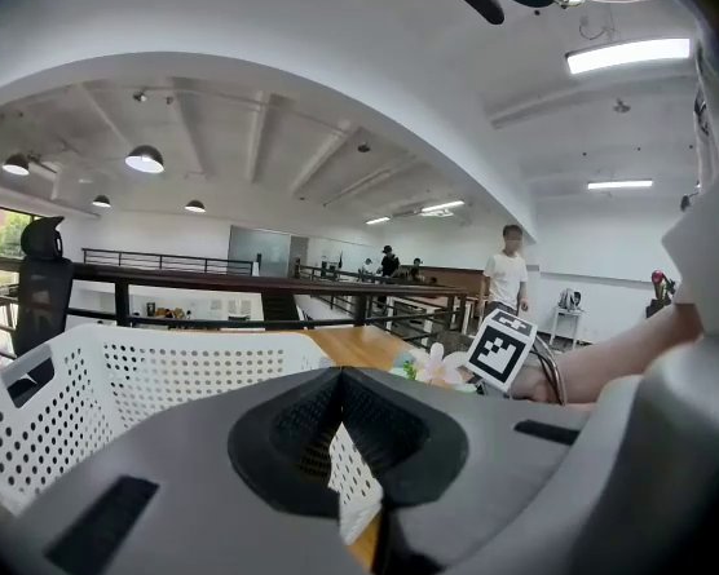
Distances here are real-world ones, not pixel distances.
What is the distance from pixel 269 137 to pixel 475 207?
5.50m

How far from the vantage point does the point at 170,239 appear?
4.31m

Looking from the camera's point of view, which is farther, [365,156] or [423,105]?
[365,156]

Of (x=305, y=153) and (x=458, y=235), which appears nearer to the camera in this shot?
(x=305, y=153)

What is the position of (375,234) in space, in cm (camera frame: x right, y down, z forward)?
(64.0, -204.0, 734.7)

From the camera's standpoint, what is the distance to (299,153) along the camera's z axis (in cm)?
383.7

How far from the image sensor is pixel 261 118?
248.9cm

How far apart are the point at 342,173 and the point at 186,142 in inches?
150.49

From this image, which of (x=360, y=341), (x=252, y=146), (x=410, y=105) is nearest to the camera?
(x=360, y=341)

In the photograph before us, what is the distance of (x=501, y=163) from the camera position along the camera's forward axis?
2208mm

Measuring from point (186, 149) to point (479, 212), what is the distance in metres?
7.72

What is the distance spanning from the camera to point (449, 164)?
1.55 meters

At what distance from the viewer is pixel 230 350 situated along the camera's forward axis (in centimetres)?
23.4

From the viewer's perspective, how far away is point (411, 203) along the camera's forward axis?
5.51 meters

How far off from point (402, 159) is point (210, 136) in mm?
4273

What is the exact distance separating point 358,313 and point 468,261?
504.1cm

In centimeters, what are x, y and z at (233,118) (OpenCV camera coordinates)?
(-232.2, -321.0, 245.3)

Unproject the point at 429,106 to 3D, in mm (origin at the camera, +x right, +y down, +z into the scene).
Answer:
(677, -1597, 1304)

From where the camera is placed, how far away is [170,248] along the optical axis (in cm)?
434.9

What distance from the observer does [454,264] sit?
5401 millimetres

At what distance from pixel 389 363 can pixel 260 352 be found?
534 mm

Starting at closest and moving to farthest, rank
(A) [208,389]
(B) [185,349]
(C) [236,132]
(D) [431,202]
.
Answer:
(B) [185,349]
(A) [208,389]
(C) [236,132]
(D) [431,202]

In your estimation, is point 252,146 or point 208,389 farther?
point 252,146
